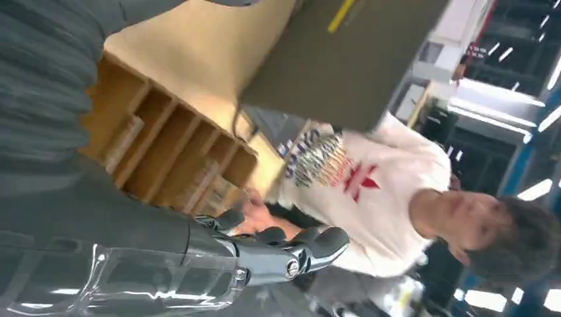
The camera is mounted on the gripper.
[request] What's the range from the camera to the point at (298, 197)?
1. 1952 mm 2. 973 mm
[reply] 2
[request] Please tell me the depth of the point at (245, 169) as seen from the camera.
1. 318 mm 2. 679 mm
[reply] 1
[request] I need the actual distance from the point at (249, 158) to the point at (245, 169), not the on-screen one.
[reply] 12 mm
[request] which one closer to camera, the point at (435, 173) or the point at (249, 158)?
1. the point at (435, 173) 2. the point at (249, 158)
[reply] 2
